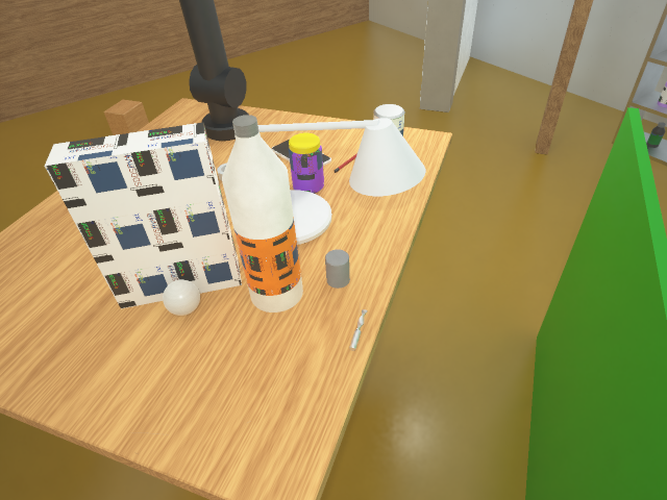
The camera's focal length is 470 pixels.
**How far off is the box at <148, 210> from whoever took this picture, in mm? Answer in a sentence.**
The box at <148, 210> lies at roughly 665 mm from the camera.

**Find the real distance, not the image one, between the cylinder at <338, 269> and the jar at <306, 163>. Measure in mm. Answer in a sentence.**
As the crow flies, the cylinder at <338, 269> to the jar at <306, 163> is 276 mm.

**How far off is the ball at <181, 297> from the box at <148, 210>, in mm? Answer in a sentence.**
The distance separating the box at <148, 210> and the ball at <181, 297> is roughly 143 mm.

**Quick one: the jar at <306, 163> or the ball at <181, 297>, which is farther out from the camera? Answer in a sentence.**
Measured from the camera, the farther of the ball at <181, 297> and the jar at <306, 163> is the jar.

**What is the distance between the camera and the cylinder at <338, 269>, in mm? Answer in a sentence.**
The camera sees the cylinder at <338, 269> at a depth of 755 mm.

